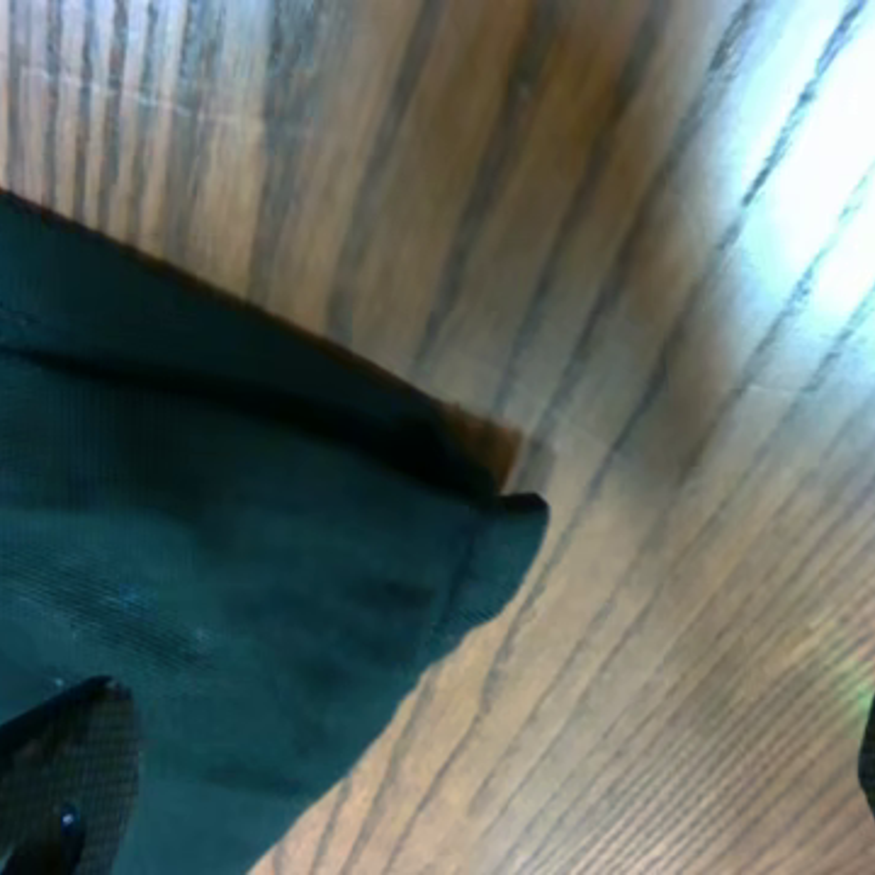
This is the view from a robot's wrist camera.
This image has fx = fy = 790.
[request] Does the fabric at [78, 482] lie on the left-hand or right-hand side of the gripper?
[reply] Left.
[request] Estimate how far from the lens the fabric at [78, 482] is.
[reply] About 11.4 centimeters.
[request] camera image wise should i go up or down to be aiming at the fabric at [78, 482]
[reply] Up.
